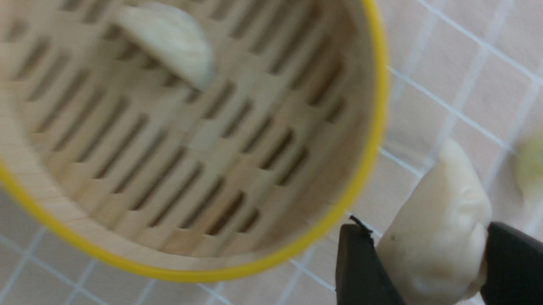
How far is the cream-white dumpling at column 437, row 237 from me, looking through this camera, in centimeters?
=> That's 11.3cm.
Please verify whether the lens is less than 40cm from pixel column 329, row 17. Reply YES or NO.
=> YES
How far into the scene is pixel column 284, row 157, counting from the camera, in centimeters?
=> Pixel column 284, row 157 sits about 22.8cm away.
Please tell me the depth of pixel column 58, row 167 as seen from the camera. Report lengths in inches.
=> Around 9.0in.
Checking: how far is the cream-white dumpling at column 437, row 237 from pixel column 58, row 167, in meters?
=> I get 0.211m.
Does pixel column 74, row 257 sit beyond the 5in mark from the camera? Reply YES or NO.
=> YES
